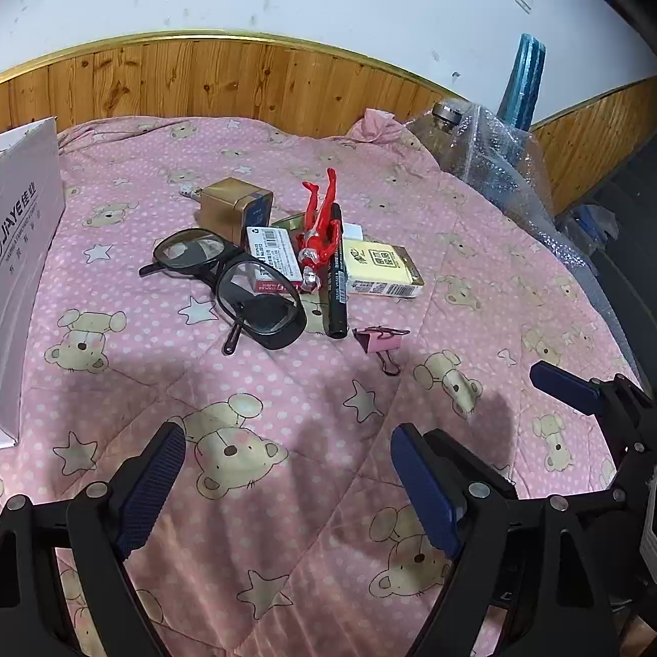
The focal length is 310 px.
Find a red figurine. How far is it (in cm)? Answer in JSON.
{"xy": [317, 251], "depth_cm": 24.3}
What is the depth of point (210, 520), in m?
0.135
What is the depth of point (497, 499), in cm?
6.2
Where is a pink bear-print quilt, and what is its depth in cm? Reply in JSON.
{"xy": [288, 542], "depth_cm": 13.5}
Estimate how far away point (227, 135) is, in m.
0.455
